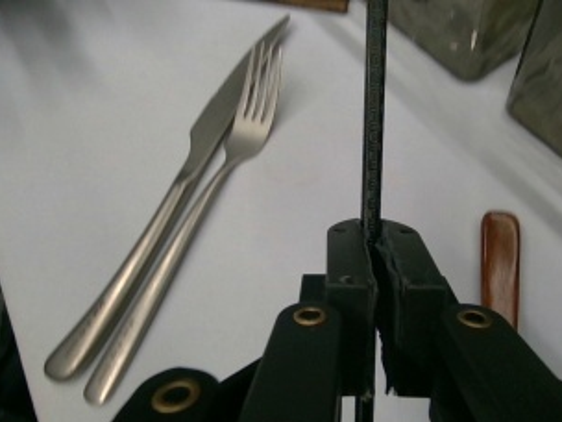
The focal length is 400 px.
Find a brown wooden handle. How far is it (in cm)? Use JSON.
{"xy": [500, 223], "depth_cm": 17.1}
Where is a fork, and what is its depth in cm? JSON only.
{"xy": [254, 117], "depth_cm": 22.3}
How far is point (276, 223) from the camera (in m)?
0.20
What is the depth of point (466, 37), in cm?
19.1
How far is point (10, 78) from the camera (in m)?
0.28
